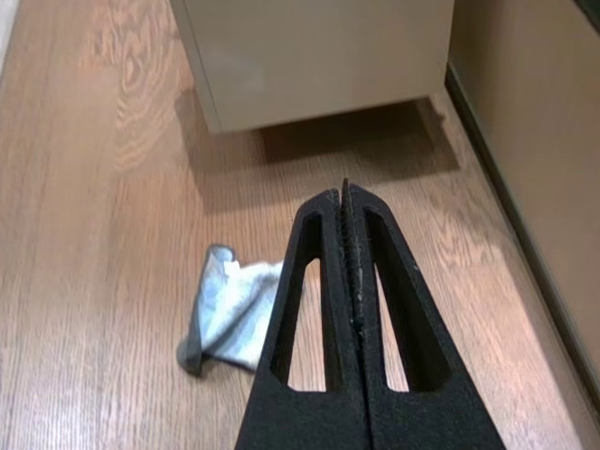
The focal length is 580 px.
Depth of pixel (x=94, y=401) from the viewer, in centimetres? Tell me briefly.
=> Relative to the camera, pixel (x=94, y=401) sits at a depth of 78.2 cm.
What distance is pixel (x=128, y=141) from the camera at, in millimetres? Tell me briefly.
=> In this image, the depth of pixel (x=128, y=141) is roughly 1078 mm.
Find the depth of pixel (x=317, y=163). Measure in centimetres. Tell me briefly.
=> Pixel (x=317, y=163) appears at a camera distance of 100.1 cm.
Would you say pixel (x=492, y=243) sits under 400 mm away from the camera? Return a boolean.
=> false
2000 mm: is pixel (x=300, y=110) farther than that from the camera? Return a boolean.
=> false
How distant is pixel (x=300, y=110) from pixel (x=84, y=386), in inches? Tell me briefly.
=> The straight-line distance between pixel (x=84, y=386) and pixel (x=300, y=110) is 20.1 in.
